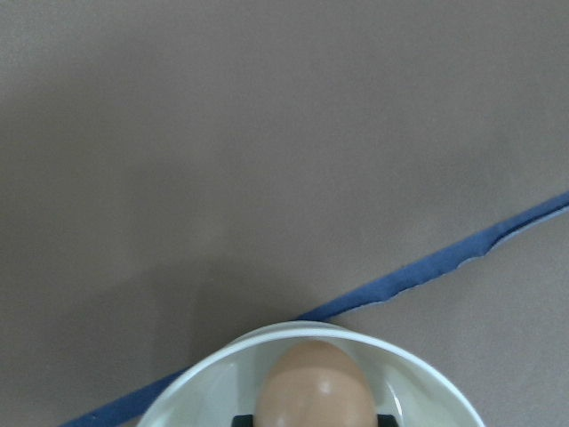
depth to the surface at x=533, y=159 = 6.7 inches
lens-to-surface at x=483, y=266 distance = 6.7 inches
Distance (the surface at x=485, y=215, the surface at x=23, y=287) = 7.5 inches
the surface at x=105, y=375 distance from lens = 6.6 inches
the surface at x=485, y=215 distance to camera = 6.7 inches
